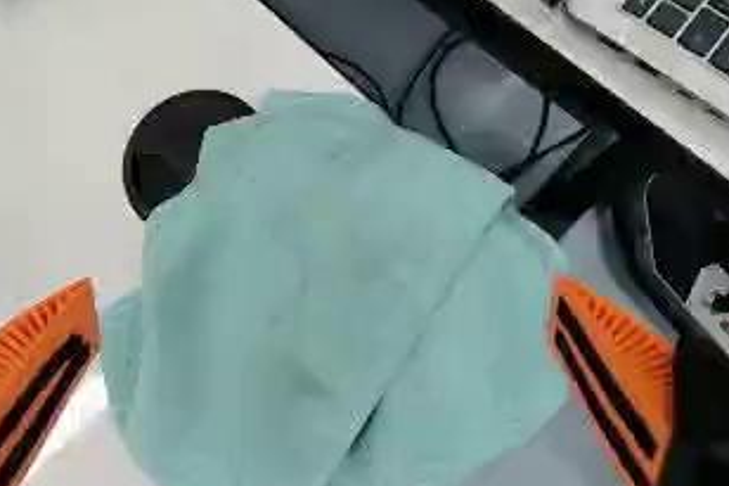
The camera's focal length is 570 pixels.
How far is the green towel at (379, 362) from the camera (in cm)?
25.5
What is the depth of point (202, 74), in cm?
34.6
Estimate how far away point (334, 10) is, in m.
1.216
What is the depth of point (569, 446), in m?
0.954
